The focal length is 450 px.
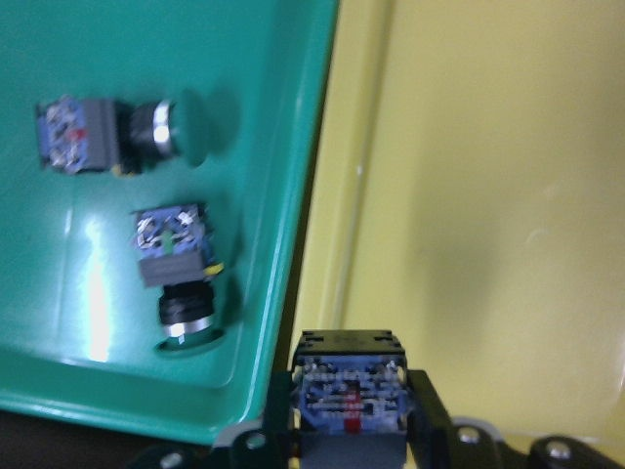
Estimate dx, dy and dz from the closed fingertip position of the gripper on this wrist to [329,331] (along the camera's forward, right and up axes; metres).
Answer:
(0.007, -0.006, 0.022)

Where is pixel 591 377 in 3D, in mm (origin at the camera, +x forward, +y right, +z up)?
(270, 165, -85)

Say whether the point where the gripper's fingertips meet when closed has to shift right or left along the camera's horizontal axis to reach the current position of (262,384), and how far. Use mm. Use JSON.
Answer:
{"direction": "left", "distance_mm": 40}

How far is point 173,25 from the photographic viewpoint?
24.4 cm

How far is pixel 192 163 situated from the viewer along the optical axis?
233mm

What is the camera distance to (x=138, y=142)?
227 mm

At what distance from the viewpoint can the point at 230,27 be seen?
0.24m

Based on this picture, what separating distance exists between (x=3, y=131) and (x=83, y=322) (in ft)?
0.38

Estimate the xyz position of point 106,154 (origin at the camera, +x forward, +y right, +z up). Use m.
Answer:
(0.223, -0.102, 0.039)

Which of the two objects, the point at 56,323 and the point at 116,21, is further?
the point at 56,323

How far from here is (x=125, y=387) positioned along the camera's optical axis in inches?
10.27

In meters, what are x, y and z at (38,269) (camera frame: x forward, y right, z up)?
(0.260, -0.159, -0.020)

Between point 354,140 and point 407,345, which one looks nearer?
point 354,140

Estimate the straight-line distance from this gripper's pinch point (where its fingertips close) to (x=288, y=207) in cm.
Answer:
10.5

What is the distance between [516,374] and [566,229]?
0.296ft

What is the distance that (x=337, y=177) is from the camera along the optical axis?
0.23 metres

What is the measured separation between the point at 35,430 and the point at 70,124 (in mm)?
186

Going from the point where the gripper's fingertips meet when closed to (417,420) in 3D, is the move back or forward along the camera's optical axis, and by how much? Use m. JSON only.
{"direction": "back", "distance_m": 0.027}

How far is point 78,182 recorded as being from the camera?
0.837 ft

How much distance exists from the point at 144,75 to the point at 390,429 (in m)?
0.22

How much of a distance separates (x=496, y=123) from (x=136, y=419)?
0.838 ft

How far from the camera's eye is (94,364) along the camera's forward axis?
0.27 m

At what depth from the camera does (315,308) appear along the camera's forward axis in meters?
0.23

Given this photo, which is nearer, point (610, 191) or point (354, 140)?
point (354, 140)

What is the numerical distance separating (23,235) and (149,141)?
0.10 m
